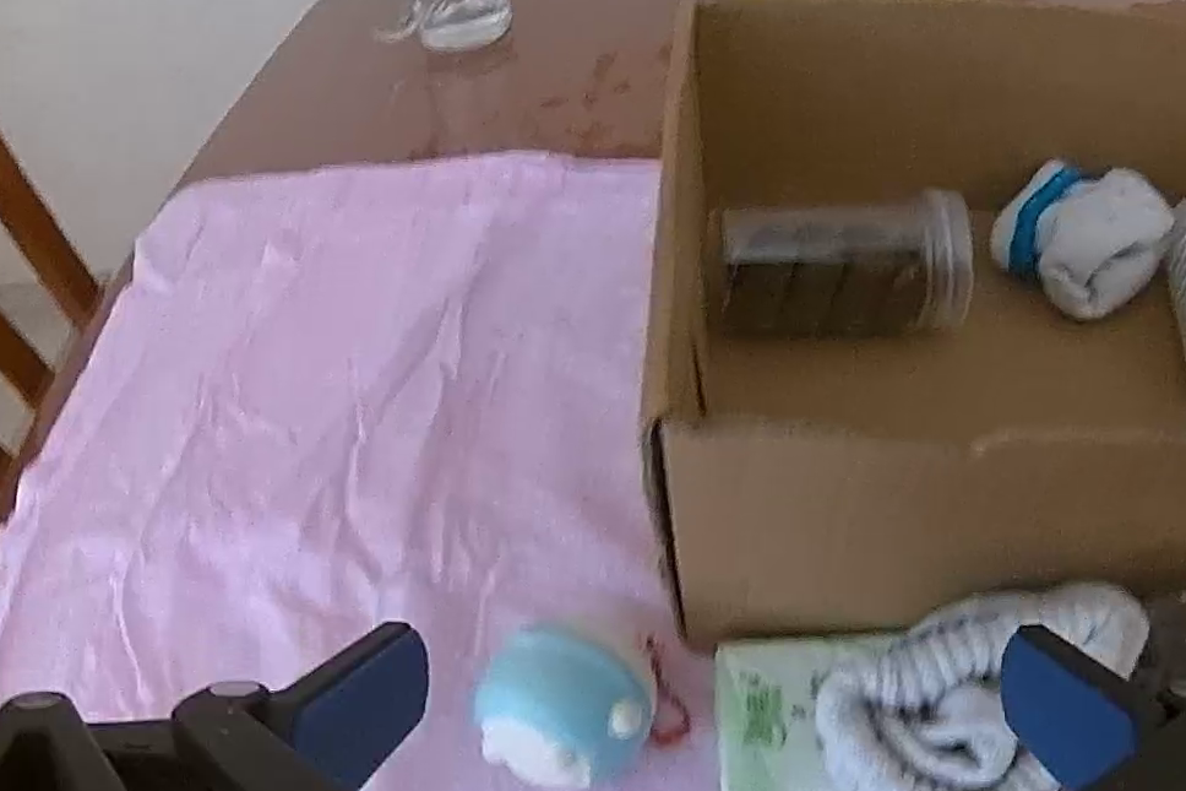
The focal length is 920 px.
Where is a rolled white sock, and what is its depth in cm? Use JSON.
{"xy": [1088, 238], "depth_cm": 32.4}
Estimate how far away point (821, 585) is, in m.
0.23
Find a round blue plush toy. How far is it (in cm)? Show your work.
Position in the image: (561, 704)
Opposite edges: (476, 678), (648, 740)
Size in pixels = sqrt((648 - 476)**2 + (740 - 678)**2) = 183 px
Real size ~ 4.6 cm
Distance = focal length * real size / size in pixels = 920 * 4.6 / 183 = 23.1 cm
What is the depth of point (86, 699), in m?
0.25
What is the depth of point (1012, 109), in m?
0.35
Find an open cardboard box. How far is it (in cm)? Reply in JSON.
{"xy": [1094, 502], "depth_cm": 19.2}
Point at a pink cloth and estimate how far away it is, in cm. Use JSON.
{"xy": [335, 379], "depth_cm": 33.7}
